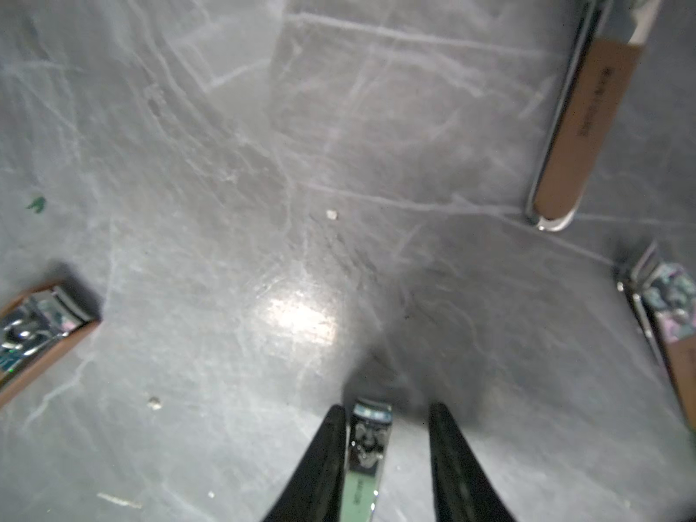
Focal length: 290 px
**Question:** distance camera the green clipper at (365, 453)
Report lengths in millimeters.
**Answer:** 98 millimeters

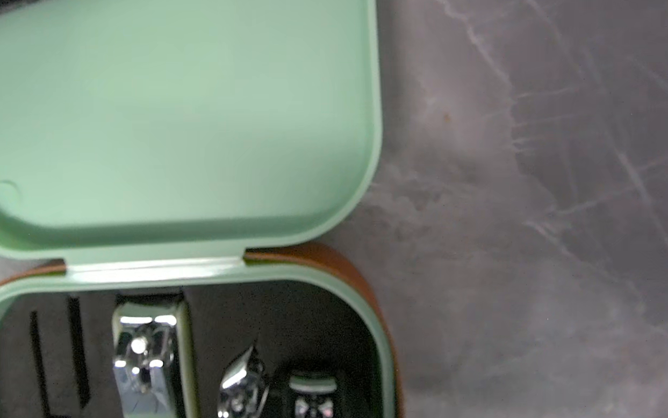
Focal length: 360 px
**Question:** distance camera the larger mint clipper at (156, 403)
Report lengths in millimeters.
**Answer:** 94 millimeters

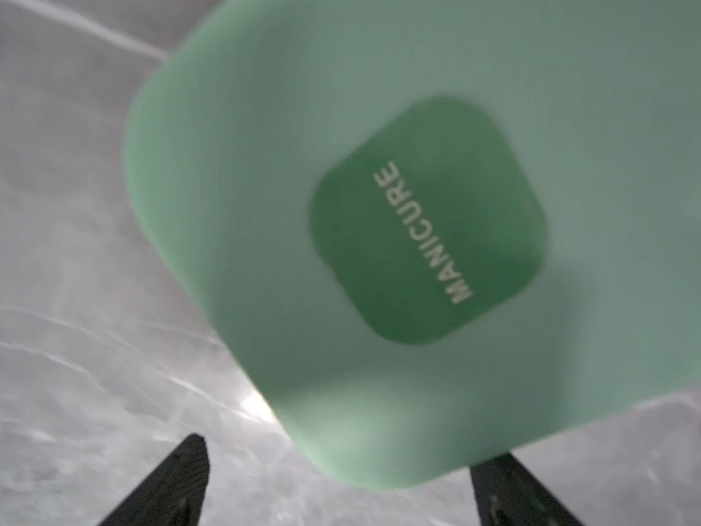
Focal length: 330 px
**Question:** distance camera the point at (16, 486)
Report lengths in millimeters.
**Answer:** 140 millimeters

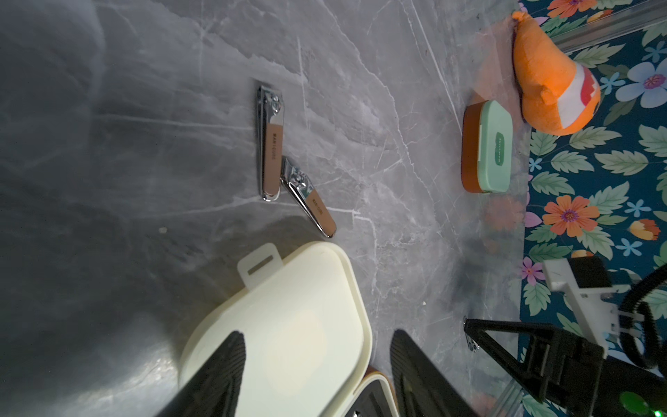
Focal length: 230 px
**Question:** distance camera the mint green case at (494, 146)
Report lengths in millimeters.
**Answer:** 303 millimeters

